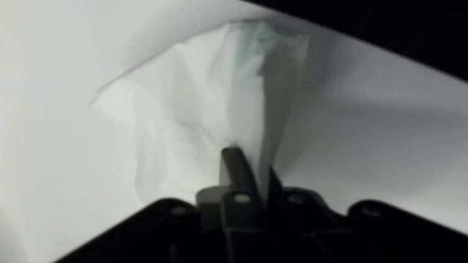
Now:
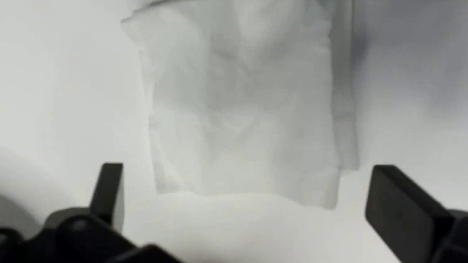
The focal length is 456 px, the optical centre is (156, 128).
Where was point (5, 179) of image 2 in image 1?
out of view
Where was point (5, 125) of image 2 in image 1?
out of view
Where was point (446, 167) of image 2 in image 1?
out of view
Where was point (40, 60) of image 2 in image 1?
[8, 93]
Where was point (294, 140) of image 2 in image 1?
hidden
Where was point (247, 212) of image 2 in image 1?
out of view
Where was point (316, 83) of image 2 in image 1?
hidden
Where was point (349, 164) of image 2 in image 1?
hidden
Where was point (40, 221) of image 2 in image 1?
out of view
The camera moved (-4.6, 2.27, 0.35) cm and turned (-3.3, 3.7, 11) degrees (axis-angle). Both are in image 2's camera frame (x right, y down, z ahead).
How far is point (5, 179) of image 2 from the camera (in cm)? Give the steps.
Match in image 1: out of view, so can't triangulate
Estimated depth ≈ 32.2 cm
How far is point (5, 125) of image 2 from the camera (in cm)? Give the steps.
Match in image 1: out of view, so can't triangulate
Estimated depth ≈ 30.6 cm
